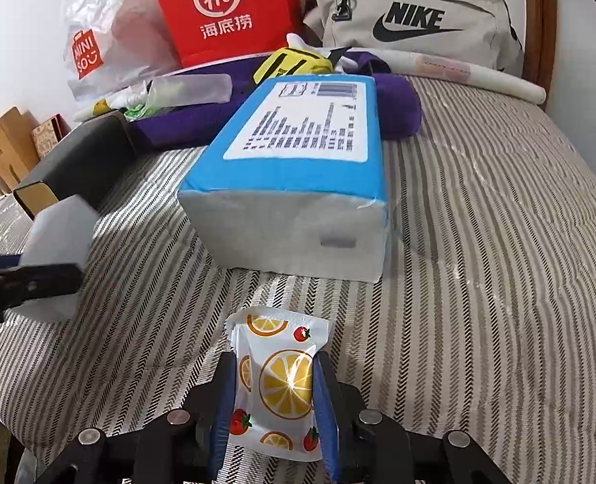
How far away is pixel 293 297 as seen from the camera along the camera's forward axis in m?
0.147

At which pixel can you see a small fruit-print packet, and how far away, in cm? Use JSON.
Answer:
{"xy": [281, 381], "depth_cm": 10.7}

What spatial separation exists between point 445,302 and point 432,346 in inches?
1.00

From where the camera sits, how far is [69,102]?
2.082ft

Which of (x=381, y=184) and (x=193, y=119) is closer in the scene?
(x=381, y=184)

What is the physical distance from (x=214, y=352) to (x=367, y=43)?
0.463 m

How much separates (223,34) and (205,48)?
0.046m

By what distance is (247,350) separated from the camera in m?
0.115

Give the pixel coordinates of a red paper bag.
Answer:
[220, 5]

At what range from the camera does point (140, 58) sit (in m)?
0.431

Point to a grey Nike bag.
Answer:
(413, 20)

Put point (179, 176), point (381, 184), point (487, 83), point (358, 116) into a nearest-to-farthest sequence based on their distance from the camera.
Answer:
point (381, 184)
point (358, 116)
point (179, 176)
point (487, 83)

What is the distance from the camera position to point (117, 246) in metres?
0.192

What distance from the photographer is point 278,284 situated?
153 mm

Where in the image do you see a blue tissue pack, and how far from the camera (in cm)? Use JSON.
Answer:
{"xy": [298, 159], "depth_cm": 12.1}

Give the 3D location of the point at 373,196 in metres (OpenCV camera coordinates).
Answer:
(0.028, -0.017, 0.107)

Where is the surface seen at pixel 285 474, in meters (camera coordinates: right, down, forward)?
(-0.003, 0.092, 0.092)

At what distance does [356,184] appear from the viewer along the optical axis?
11.0 centimetres

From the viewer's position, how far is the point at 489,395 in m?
0.102

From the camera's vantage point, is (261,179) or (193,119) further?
(193,119)

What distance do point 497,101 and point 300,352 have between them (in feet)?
1.435
